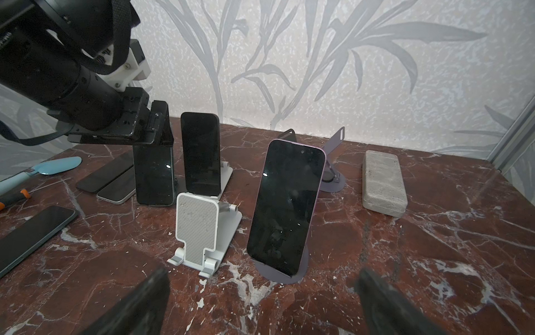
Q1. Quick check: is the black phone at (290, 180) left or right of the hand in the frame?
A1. Right

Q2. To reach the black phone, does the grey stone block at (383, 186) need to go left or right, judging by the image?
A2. Left

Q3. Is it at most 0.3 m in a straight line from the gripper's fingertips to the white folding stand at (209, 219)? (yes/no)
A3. Yes

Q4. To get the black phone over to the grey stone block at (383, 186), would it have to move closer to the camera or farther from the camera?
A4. Farther

